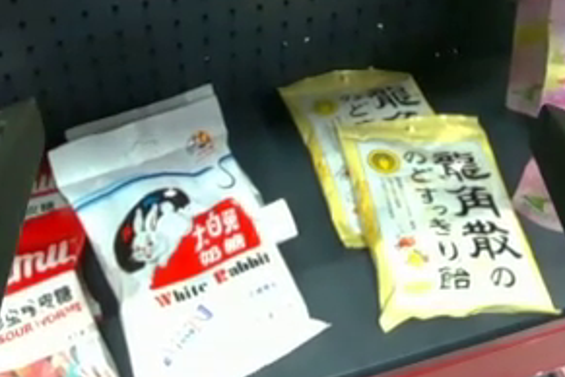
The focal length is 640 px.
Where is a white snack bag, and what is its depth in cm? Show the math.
Pixel: (156, 189)
Edge pixels: (111, 285), (263, 212)
Apparent size = √((263 - 111)² + (285 - 212)²) = 169 px
True size ≈ 12.3 cm
Distance from the camera = focal length · true size / apparent size = 640 · 12.3 / 169 = 46.6 cm
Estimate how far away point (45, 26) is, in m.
0.499
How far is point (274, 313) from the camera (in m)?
0.447
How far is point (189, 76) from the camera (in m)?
0.575
